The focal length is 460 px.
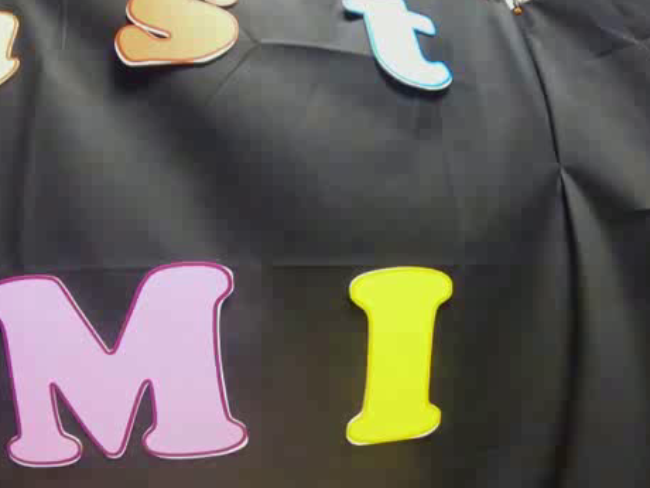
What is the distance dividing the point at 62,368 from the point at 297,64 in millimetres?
609

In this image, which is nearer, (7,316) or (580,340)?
(7,316)

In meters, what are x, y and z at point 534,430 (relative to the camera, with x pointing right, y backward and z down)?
(0.439, -0.777, 0.409)

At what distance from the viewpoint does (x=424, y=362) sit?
68.6cm

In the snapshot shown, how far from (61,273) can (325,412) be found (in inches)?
17.44

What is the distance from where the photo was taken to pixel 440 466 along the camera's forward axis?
2.281ft

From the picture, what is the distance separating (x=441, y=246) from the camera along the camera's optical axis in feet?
2.356

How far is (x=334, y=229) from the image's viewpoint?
0.655 metres

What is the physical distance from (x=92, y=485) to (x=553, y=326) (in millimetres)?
872

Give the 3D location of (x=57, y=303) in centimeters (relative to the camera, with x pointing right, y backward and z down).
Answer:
(-35.4, -51.9, 7.9)

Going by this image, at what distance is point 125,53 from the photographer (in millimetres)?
566

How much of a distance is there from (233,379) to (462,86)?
69.5 cm

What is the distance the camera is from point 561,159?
2.736 ft

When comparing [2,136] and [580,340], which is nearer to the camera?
[2,136]

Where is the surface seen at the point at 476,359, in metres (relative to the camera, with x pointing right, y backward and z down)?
(0.268, -0.729, 0.219)

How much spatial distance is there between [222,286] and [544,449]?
0.763 meters

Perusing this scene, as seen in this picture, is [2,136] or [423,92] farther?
[423,92]

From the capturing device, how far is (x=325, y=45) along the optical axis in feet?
2.221

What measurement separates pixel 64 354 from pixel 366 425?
0.463m

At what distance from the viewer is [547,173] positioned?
830mm

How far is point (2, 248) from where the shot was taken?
0.501m
